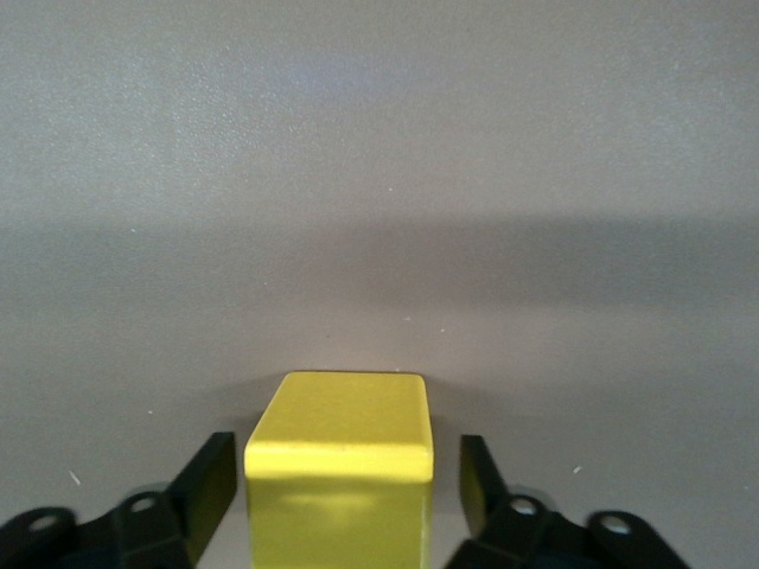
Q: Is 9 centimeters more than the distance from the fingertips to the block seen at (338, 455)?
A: yep
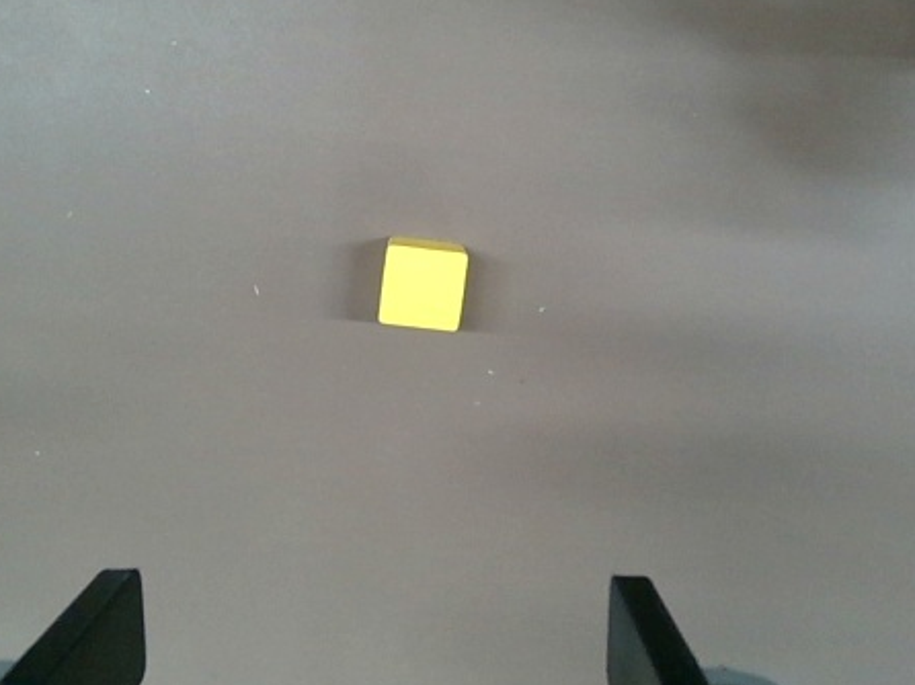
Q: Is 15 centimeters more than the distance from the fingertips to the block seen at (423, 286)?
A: nope
